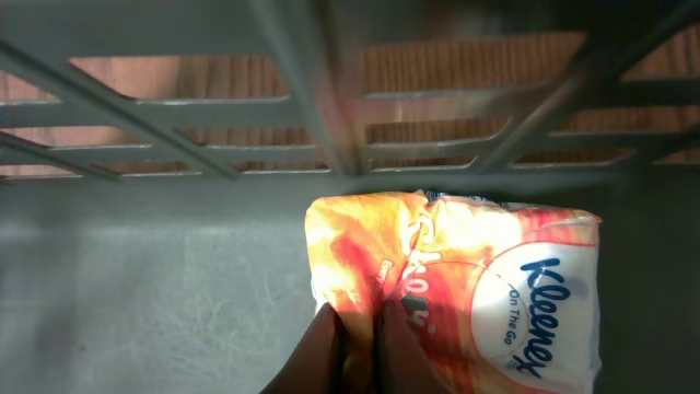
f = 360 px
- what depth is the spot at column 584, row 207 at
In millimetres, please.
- 104 mm
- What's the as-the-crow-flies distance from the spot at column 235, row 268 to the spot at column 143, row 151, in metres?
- 0.050 m
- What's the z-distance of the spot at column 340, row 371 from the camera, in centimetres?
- 7.7 cm
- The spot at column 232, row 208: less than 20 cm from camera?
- yes
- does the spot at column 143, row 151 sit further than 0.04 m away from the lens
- yes
